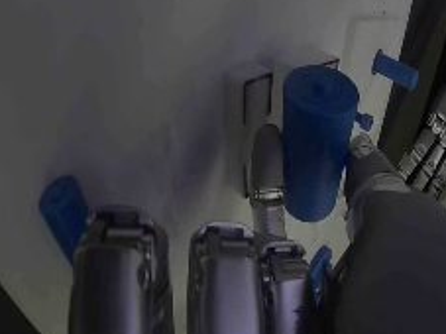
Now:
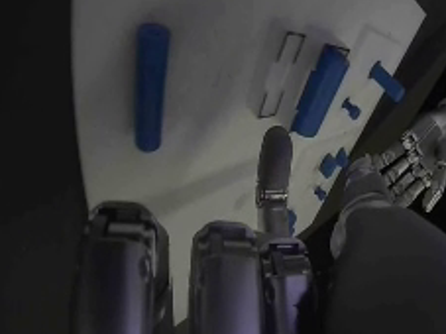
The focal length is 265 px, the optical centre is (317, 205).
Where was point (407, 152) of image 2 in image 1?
[439, 136]
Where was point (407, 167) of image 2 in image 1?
[443, 154]
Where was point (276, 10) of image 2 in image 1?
[222, 62]
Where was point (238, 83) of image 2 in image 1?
[205, 172]
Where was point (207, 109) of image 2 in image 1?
[176, 221]
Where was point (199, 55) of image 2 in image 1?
[137, 175]
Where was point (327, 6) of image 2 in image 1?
[293, 20]
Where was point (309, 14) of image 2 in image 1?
[272, 42]
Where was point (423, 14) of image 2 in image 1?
out of view
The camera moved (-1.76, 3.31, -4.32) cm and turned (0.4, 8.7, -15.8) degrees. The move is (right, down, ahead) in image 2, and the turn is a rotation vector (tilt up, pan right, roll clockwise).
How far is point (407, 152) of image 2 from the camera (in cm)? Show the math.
In image 1: (439, 136)
Lens distortion: too large to triangulate
Depth: about 42.6 cm
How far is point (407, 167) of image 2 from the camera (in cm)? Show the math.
In image 1: (443, 154)
Lens distortion: too large to triangulate
Depth: about 41.9 cm
